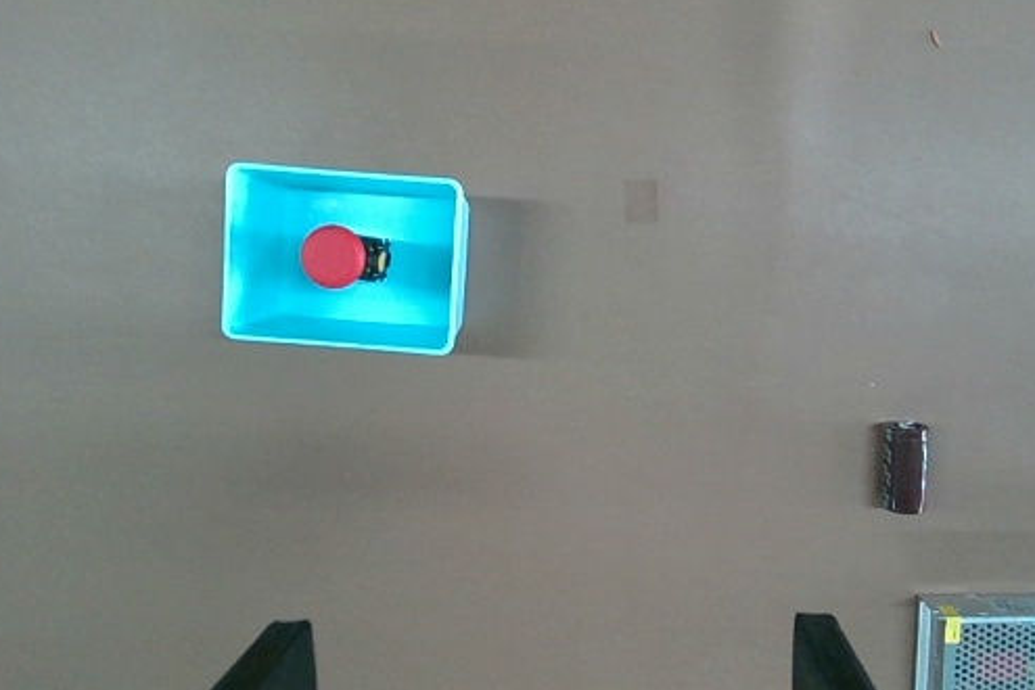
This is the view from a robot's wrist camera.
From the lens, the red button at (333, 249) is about 49 cm away.
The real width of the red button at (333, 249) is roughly 4 cm.
